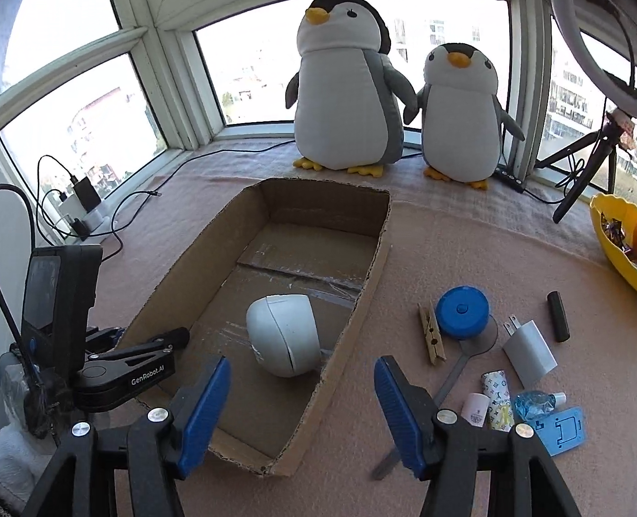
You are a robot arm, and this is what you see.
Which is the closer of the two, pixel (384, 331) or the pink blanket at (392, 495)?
The pink blanket at (392, 495).
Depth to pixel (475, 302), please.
21.5 cm.
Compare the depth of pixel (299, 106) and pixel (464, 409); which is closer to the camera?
Pixel (464, 409).
